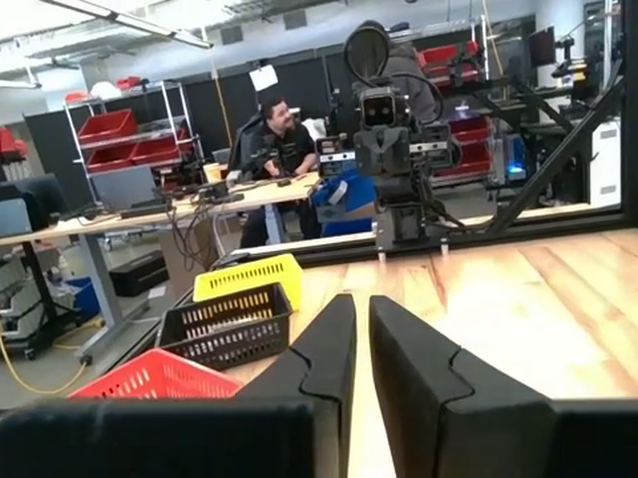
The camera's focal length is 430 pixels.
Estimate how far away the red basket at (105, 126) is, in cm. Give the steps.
True span ≈ 60.8 cm
Edges: (78, 132), (134, 121)
Span in the image = √((134 − 78)² + (132 − 121)²) = 57 px
Distance = focal length × true span ÷ span in the image = 430 × 60.8 ÷ 57 = 458.7 cm
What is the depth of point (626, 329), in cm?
43.0
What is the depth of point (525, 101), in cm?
317.5
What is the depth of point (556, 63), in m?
3.215
